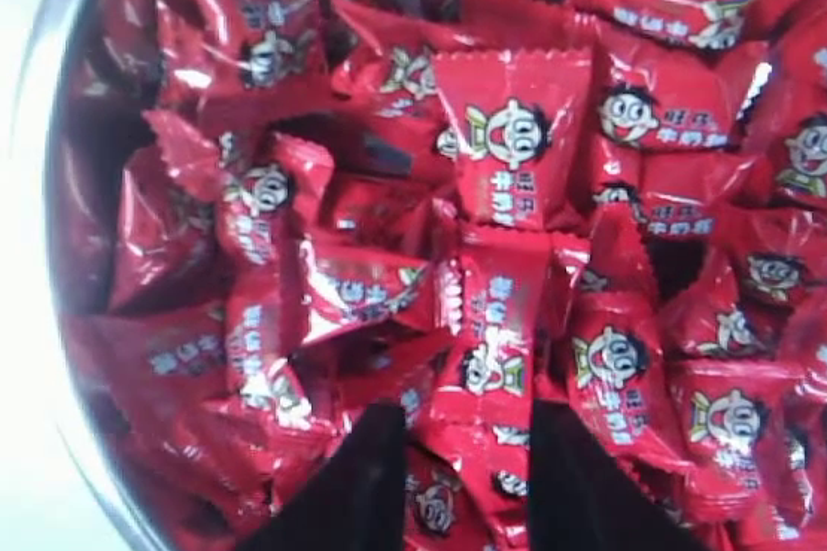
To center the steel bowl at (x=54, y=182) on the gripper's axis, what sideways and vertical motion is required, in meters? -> left: 0.082 meters, then up: 0.035 meters
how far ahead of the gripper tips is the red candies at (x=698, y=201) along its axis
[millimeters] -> 45 millimeters
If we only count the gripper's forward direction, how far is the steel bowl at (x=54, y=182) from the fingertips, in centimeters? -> 4.3 centimeters
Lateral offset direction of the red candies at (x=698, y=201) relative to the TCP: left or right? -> right
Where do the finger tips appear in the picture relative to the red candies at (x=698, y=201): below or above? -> below
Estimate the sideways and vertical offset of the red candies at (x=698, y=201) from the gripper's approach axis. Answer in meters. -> right: 0.048 meters, then up: 0.030 meters
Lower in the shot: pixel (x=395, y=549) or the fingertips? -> pixel (x=395, y=549)
